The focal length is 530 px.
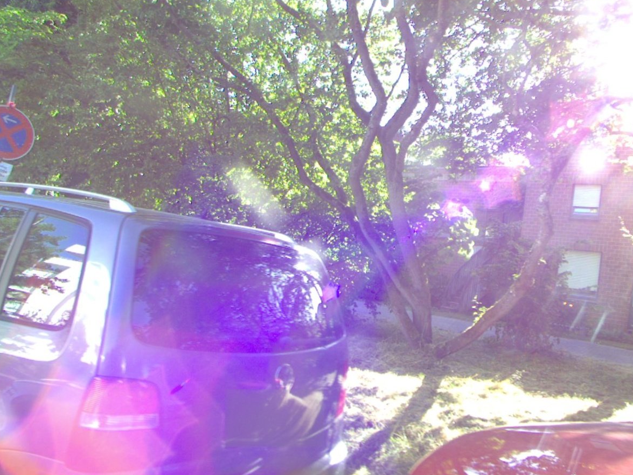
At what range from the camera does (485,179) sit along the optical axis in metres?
22.0

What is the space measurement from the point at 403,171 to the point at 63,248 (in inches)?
221

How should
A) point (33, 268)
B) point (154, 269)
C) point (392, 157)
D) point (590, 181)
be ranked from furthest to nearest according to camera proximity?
point (590, 181), point (392, 157), point (33, 268), point (154, 269)

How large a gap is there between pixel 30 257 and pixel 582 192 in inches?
743

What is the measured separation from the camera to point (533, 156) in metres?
9.04

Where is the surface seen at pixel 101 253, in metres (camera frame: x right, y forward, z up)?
(-0.81, 2.13, -0.06)

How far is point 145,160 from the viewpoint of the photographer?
819cm

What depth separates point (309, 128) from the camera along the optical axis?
851 cm

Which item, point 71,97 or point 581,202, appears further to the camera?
point 581,202

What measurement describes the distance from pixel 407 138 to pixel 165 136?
4194 mm

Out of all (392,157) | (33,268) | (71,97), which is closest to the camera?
(33,268)

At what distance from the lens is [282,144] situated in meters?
7.77

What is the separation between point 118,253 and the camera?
6.56ft

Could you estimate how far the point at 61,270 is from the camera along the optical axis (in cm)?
223

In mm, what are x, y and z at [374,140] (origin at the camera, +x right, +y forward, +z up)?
(840, 7491, 1305)

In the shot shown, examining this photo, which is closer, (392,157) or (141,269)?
(141,269)

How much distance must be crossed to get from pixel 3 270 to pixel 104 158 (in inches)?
219

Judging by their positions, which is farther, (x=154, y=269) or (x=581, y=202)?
(x=581, y=202)

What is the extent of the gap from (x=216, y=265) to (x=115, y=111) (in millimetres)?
6414

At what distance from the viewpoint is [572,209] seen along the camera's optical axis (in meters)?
18.0

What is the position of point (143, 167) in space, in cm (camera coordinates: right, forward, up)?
(-238, 777, 93)

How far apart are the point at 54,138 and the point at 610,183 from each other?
658 inches

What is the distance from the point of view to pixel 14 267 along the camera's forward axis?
227cm
